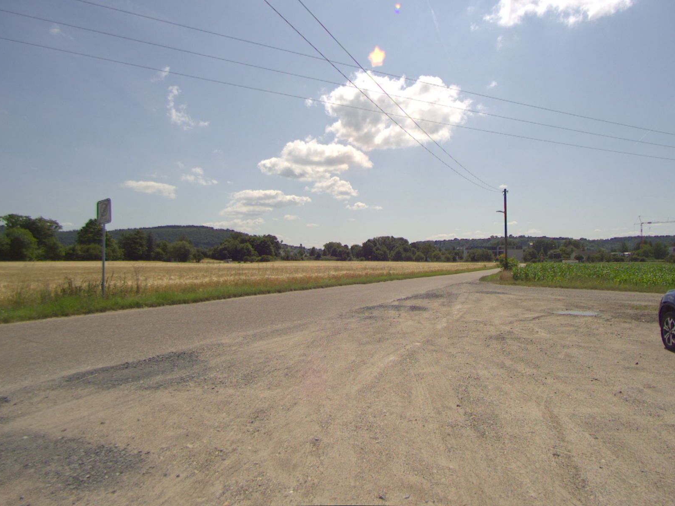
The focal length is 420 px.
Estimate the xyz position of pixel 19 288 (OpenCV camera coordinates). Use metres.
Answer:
(-7.80, 0.83, 10.41)

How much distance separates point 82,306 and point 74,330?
10.2ft

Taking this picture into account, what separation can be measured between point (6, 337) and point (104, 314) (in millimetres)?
2643

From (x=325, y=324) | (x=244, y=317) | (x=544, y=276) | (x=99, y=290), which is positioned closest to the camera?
(x=325, y=324)

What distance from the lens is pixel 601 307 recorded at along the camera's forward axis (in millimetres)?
12509

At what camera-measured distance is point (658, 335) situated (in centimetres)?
739

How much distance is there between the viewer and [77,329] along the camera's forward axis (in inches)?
302

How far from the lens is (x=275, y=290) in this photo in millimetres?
16092

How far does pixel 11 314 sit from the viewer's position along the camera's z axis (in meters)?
8.93

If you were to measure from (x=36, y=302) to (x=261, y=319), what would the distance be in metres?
5.33

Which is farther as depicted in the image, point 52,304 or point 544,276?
point 544,276

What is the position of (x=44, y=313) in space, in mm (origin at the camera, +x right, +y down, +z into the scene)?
(-6493, 1279, 9392)

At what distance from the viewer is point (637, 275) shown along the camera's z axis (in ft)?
68.1

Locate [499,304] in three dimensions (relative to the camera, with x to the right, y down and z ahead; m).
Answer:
(5.11, 1.57, 12.96)

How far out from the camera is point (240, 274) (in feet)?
59.0

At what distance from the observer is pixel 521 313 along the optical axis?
11155 millimetres

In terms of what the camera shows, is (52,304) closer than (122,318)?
No

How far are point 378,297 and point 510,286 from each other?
8973 millimetres

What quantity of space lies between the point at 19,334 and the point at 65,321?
1.48m

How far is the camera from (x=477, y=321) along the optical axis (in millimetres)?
9578

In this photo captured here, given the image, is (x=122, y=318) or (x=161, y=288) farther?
(x=161, y=288)

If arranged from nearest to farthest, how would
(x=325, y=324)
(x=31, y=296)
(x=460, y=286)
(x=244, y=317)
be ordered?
(x=325, y=324) < (x=244, y=317) < (x=31, y=296) < (x=460, y=286)

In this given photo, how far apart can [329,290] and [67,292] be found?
860 cm
